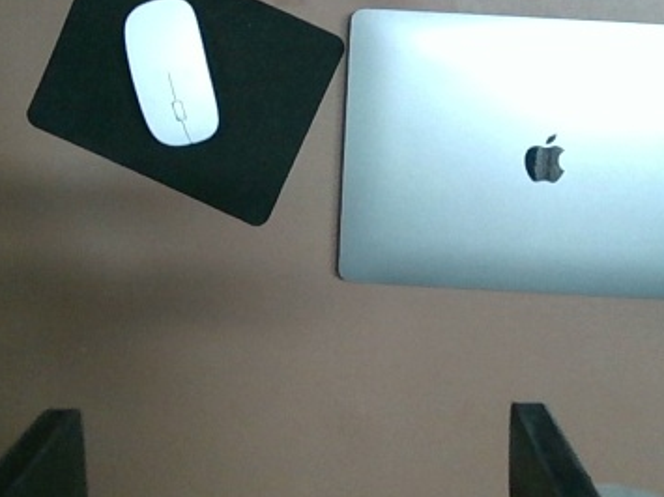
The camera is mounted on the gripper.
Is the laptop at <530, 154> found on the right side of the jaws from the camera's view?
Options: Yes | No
Yes
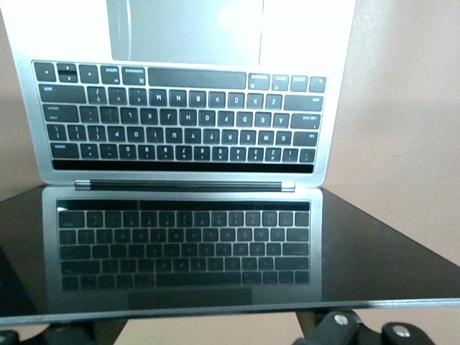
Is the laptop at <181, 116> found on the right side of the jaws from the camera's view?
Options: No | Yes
No
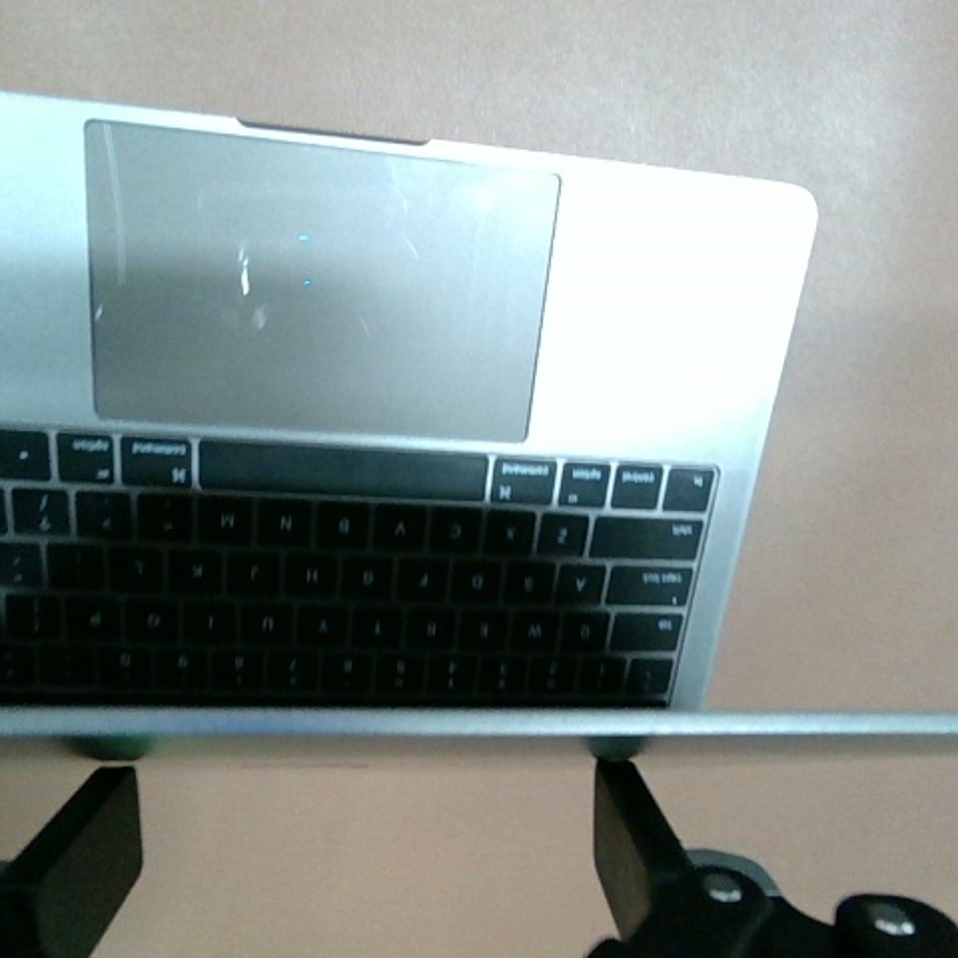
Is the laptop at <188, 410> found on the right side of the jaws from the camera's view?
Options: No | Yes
No
